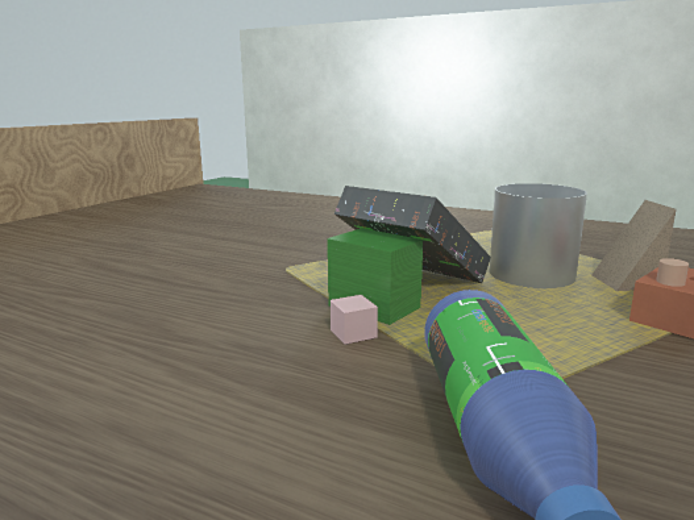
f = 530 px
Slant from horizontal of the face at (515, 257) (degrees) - 90 degrees
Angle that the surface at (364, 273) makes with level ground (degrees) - 90 degrees
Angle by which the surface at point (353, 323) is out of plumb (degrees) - 0 degrees
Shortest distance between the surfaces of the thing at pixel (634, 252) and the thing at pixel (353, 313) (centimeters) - 26.7 cm
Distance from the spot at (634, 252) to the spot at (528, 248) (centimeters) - 10.9 cm
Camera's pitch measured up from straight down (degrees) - 73 degrees
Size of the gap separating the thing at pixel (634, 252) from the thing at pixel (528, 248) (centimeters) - 1.9 cm
